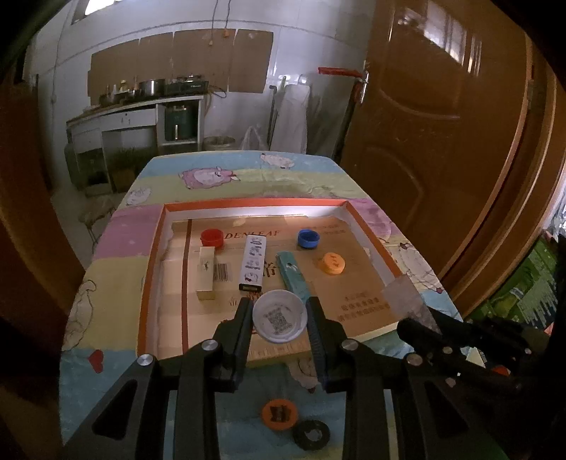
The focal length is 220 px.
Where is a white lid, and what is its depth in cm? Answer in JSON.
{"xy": [279, 316], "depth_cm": 11.4}
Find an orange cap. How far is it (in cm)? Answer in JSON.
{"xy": [279, 414], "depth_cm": 13.7}
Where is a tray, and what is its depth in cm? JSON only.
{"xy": [152, 269], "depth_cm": 20.9}
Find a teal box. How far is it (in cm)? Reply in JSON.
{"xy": [292, 271], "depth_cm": 24.6}
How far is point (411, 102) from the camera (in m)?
0.537
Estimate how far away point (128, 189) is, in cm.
145.0
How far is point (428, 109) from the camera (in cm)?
47.4
